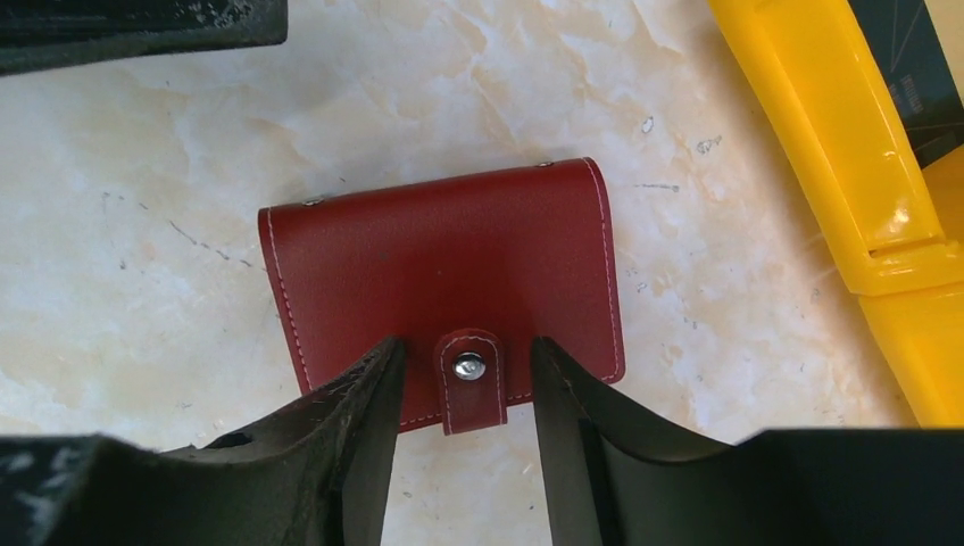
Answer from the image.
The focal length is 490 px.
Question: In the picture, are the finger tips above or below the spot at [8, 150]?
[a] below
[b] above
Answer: [a]

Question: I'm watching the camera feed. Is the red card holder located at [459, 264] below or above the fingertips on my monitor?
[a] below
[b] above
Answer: [b]

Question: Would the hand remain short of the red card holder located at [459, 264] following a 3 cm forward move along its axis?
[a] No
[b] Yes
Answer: [a]

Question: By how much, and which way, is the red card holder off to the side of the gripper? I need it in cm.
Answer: Left: 0.3 cm.

